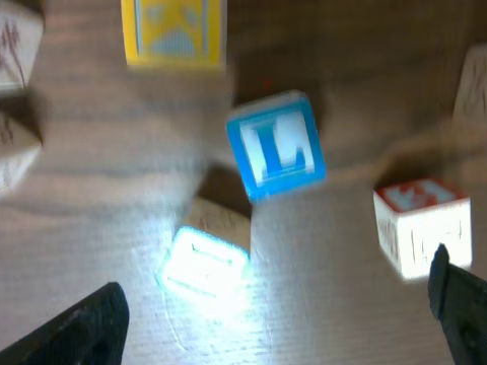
Of the block @ 271,125 and the yellow-faced cube @ 175,28, the object with the larger distance to the gripper's fingertips is the yellow-faced cube.
Direction to move the gripper sideways, toward the blue-edged cube @ 206,263: left.
Considering only the image's vertical axis, the way the yellow-faced cube @ 175,28 lies from the blue-edged cube @ 206,263 is up.
